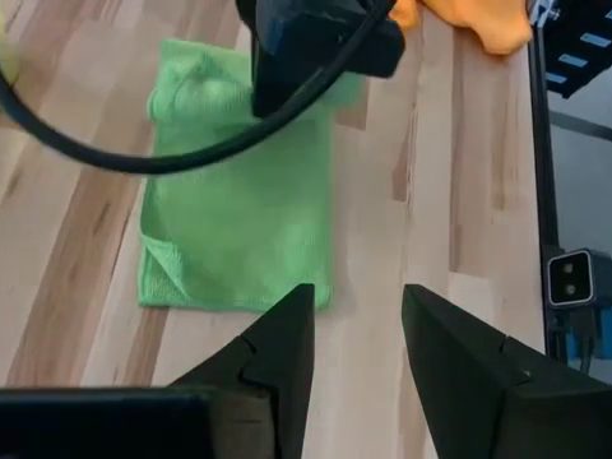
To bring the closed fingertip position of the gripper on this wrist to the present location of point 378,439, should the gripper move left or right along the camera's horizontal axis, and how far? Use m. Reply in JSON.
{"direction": "right", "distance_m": 0.039}

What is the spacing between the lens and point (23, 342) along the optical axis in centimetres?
28.6

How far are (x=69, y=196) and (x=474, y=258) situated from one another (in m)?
0.34

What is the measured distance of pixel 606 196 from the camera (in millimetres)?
1522

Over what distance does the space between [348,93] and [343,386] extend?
214 millimetres

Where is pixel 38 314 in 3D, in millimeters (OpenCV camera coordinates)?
(-184, 59, 293)

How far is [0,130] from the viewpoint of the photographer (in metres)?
0.33

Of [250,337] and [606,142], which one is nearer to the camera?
[250,337]

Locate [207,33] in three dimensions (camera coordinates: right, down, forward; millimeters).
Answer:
(-91, -182, 389)

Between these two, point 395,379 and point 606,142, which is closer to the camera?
point 395,379

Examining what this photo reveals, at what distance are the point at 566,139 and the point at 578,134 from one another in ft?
0.24

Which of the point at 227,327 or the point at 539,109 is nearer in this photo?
the point at 227,327

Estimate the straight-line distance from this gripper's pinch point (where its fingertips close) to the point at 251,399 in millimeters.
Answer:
66

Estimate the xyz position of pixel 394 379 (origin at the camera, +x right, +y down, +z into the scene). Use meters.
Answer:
(0.071, 0.119, 0.323)

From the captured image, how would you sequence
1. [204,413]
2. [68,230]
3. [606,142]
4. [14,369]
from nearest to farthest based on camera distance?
1. [204,413]
2. [14,369]
3. [68,230]
4. [606,142]

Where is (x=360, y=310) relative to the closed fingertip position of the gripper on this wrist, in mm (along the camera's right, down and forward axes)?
(29, 46, 227)

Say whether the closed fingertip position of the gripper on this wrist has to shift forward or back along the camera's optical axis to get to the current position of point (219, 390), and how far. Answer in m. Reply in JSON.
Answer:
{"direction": "back", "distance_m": 0.072}

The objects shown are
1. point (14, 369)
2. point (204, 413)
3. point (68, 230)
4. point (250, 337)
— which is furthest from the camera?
point (68, 230)

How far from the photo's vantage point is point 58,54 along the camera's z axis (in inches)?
13.98

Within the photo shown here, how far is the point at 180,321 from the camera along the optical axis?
30.9 cm

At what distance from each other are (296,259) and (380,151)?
13.3cm

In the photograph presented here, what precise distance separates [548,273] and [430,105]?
198mm

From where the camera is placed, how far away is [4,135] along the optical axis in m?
0.33

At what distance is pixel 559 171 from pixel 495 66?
1.30 meters

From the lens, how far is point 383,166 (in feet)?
1.25

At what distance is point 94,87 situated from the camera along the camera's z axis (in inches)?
13.87

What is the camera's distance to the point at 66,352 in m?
0.29
